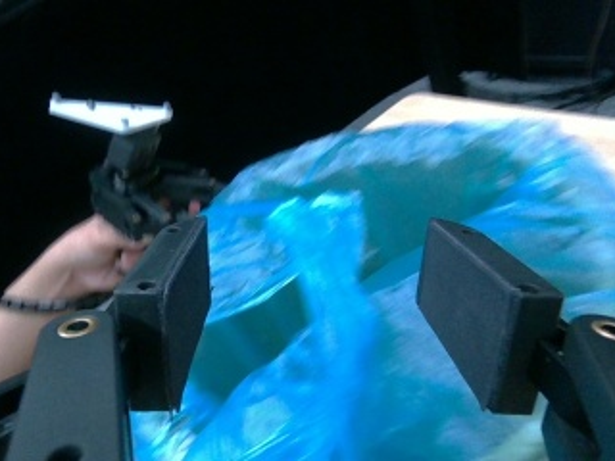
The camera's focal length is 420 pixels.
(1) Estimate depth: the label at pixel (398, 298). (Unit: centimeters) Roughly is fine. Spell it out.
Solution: not visible
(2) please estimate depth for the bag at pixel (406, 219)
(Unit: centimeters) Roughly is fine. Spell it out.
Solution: twenty-four centimetres
